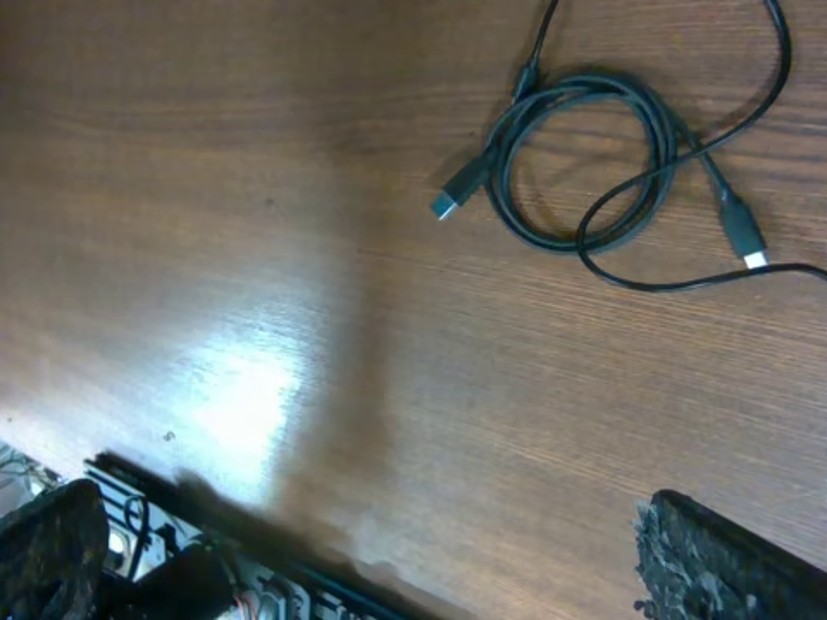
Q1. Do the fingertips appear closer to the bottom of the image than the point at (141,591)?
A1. No.

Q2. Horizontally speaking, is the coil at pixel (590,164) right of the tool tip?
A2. Yes

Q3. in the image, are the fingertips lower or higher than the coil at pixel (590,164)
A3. The fingertips are lower in the image.

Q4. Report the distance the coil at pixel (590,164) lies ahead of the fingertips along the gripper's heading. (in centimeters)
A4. The forward distance from the fingertips along the gripper's pointing direction to the coil at pixel (590,164) is 21.8 cm.

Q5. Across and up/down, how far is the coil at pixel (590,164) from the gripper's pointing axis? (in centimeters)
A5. The alignment correction needed for the coil at pixel (590,164) in the tool frame is 10.6 cm to the right and 2.1 cm up.

